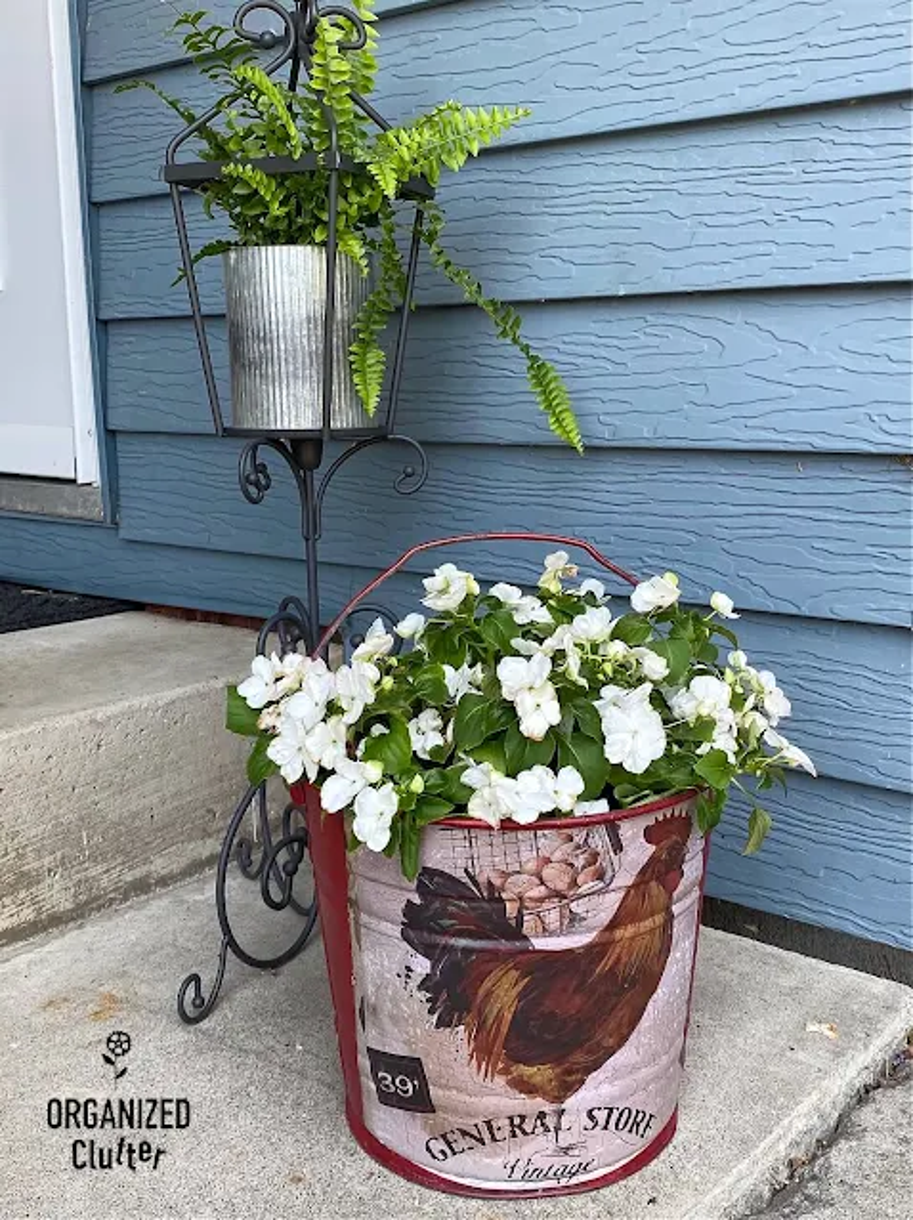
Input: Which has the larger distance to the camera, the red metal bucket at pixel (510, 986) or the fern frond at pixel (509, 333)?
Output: the fern frond
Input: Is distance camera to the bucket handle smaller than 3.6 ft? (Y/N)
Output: N
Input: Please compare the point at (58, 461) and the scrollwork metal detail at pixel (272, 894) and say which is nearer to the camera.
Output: the scrollwork metal detail at pixel (272, 894)
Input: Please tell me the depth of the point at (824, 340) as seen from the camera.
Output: ~5.8 ft
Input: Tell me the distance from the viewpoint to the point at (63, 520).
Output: ~8.6 ft
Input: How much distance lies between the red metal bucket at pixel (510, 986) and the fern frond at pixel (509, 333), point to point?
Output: ~2.1 ft
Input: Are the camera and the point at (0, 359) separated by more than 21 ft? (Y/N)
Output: N
